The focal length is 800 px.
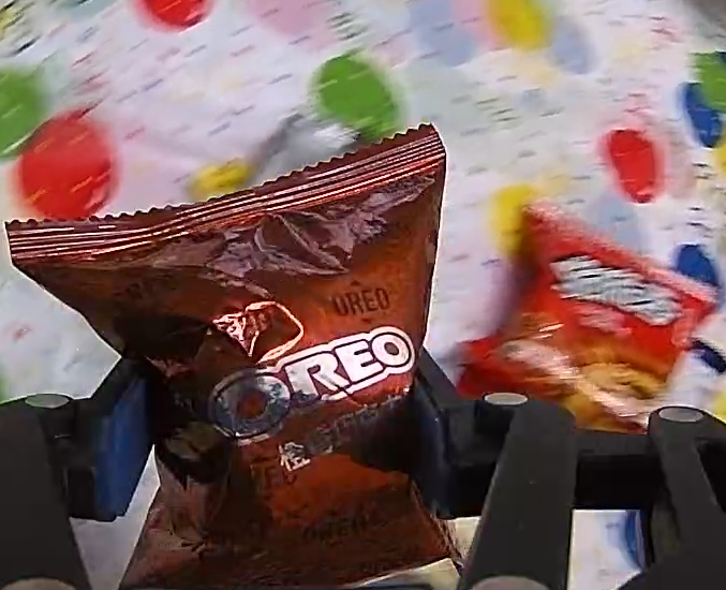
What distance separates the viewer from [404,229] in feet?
0.474

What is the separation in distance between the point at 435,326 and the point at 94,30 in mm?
200

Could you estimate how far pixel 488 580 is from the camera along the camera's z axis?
2.73 inches

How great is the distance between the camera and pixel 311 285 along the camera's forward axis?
5.14 inches

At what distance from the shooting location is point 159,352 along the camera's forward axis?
4.99 inches

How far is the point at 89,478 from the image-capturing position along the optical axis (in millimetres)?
99

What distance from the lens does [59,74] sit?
31.4 cm

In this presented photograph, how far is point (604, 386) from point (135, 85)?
0.771 ft

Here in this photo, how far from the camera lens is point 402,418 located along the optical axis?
0.424 feet

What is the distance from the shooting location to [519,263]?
37.5 centimetres

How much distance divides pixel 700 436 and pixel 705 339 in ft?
1.106

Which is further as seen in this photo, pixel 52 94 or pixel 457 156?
pixel 457 156

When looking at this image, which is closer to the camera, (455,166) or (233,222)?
(233,222)

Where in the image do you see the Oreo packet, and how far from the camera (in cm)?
[272,367], 12.5 cm

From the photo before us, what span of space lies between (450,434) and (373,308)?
2.9cm

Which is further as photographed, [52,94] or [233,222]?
[52,94]

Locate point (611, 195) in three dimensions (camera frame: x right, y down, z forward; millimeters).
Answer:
(135, -50, 418)

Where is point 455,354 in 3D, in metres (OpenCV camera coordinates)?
(0.039, 0.026, 0.342)
